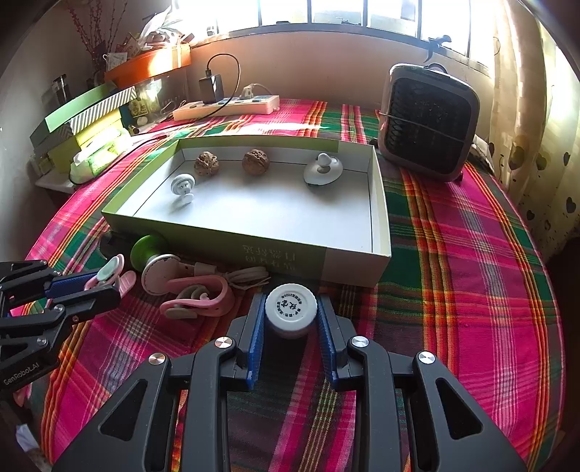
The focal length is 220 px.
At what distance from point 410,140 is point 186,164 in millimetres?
280

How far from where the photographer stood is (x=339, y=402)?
0.096 metres

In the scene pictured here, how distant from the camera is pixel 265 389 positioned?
10.3 cm

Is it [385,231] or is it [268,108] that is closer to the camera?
[385,231]

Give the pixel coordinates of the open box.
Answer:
(379, 203)

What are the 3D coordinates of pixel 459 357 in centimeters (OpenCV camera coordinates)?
(11.3, 7.6, 10.1)

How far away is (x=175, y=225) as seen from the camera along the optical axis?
0.136 meters

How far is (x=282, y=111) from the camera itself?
400mm

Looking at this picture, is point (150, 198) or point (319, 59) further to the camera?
point (319, 59)

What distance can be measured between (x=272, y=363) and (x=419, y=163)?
0.829 ft

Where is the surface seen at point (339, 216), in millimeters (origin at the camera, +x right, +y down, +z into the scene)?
(43, -23, 185)

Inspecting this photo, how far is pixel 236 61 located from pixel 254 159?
1.670 feet

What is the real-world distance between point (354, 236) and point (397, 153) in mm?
142

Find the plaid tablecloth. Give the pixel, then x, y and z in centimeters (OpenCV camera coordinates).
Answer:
(471, 254), at (16.8, 1.0, 15.4)

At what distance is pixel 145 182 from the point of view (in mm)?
206

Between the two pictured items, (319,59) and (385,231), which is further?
(319,59)

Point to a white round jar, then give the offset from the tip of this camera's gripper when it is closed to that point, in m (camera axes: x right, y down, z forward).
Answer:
(291, 310), offset (0.000, -0.003, -0.022)

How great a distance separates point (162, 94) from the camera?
45.4cm

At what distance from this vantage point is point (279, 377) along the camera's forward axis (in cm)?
10.8

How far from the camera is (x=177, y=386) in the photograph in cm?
6.3
